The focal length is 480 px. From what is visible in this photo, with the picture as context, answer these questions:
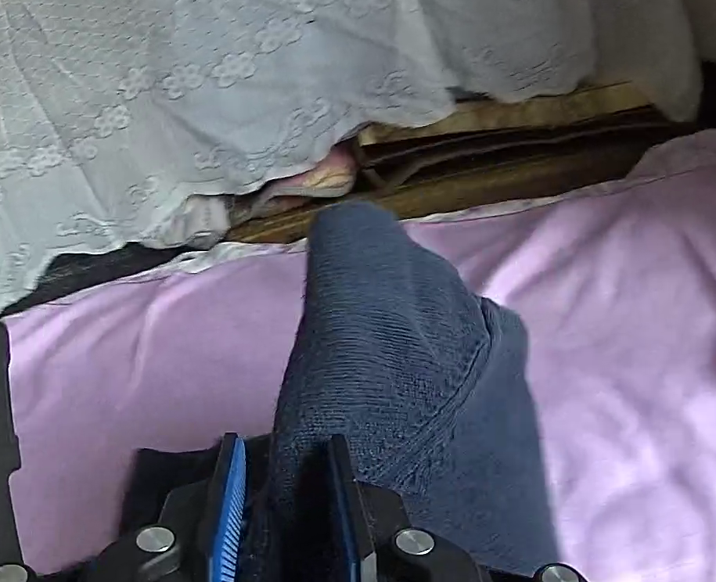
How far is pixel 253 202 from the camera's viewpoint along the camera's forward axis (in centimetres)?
57.2

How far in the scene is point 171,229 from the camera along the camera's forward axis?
57.1 centimetres

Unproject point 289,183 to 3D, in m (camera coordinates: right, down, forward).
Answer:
(-0.078, -0.128, 0.560)

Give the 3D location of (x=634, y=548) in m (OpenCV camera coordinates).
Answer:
(0.138, 0.117, 0.179)

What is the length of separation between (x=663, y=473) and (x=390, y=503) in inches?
8.13

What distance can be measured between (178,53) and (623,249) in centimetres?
48.7

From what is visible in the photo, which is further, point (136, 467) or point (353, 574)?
point (136, 467)

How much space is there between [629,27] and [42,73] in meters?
0.767

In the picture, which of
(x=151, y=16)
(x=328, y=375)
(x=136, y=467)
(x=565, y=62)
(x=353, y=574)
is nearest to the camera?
(x=353, y=574)

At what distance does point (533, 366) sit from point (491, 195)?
308 mm

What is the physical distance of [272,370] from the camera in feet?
1.148

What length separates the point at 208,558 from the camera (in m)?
0.071

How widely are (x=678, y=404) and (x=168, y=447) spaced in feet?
1.115

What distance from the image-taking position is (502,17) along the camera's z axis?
473 millimetres

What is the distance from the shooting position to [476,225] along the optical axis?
43.1 cm

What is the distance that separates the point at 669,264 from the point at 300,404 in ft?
1.116

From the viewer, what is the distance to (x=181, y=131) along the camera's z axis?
20.21 inches

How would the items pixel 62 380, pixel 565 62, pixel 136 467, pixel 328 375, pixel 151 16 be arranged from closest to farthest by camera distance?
pixel 328 375 < pixel 136 467 < pixel 62 380 < pixel 151 16 < pixel 565 62

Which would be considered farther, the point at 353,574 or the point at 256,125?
the point at 256,125

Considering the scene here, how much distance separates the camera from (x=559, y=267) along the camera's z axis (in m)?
0.350

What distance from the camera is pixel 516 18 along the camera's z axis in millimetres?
475

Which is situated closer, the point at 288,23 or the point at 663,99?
the point at 288,23

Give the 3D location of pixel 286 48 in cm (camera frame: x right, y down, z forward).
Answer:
(-6.9, -26.5, 47.5)
